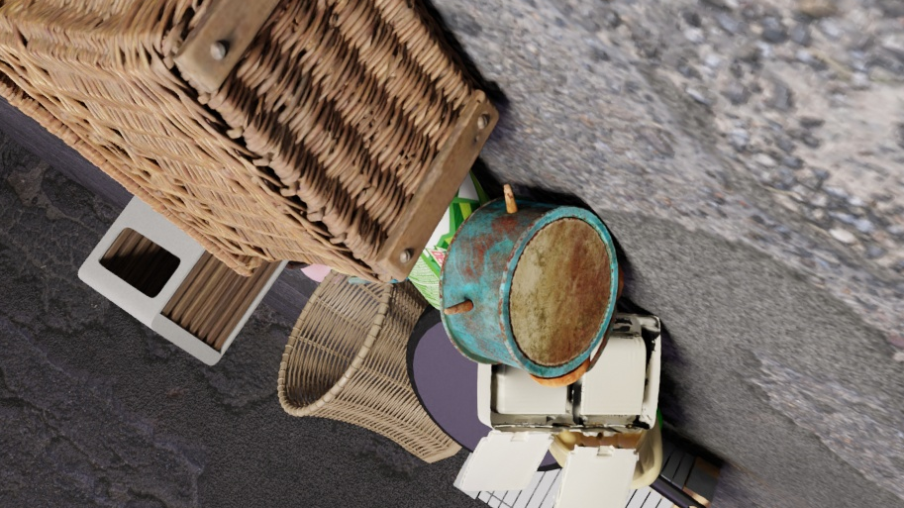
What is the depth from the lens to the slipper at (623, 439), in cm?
82.1
